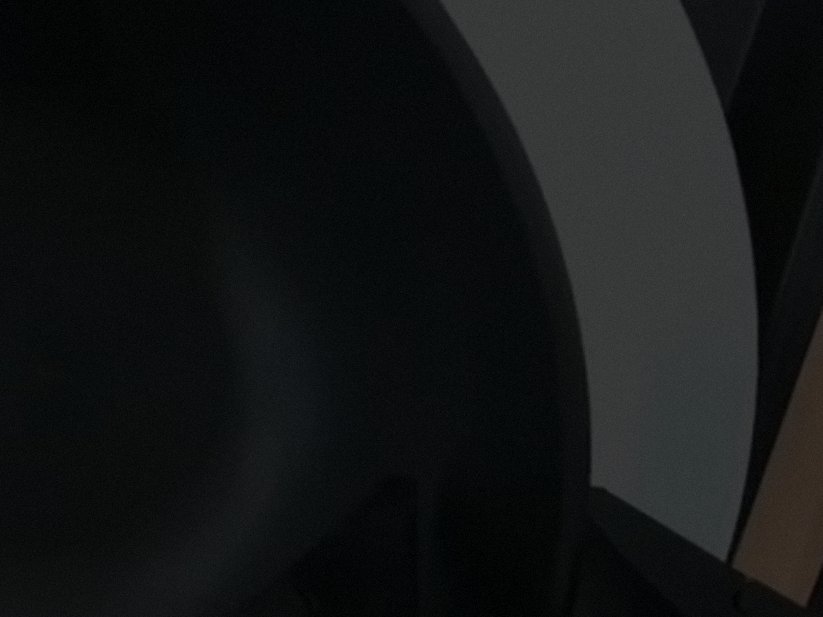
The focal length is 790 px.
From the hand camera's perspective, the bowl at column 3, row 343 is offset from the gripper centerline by 0.6 inches up.
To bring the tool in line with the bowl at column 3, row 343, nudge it left.
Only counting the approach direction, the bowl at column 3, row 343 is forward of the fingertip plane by 1.3 inches.
